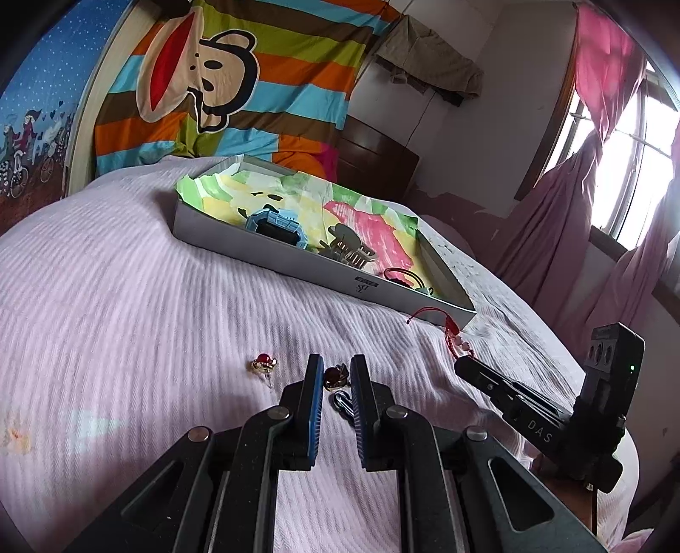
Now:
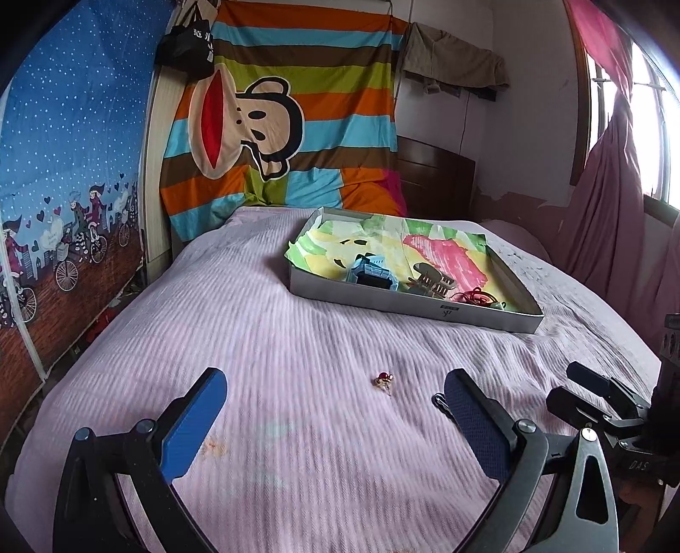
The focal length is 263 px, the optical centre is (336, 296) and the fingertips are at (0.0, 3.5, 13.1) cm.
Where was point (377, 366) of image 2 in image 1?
[257, 343]
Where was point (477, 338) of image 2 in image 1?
[397, 324]
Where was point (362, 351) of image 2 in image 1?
[240, 320]
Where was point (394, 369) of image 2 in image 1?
[280, 351]
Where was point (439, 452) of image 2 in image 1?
[337, 475]
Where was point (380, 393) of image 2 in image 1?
[257, 384]
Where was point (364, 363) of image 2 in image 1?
[239, 337]
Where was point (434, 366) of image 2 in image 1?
[337, 352]
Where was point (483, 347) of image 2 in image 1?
[403, 336]
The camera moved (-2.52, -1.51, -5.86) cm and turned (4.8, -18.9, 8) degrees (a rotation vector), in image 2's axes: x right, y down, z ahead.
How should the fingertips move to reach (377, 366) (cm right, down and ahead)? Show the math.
Same point in image 1: (257, 343)
Lens distortion: too large to triangulate
Depth ~ 20.7 cm
Right of the camera ~ 3.4 cm
Down from the camera ~ 5.7 cm
From the fingertips = (right, down, depth) - fingertips = (3.4, 5.7, 20.7) - (0.0, 3.5, 13.1) = (3.4, 2.2, 7.6) cm
If I closed now, would that point be between the fingertips? no
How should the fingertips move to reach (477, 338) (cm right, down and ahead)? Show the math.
Same point in image 1: (397, 324)
Lens distortion: too large to triangulate
Depth ~ 24.7 cm
Right of the camera ~ 15.0 cm
Down from the camera ~ 4.5 cm
From the fingertips = (right, down, depth) - fingertips = (15.0, 4.5, 24.7) - (0.0, 3.5, 13.1) = (15.0, 1.0, 11.6) cm
If I closed now, would that point be between the fingertips? no
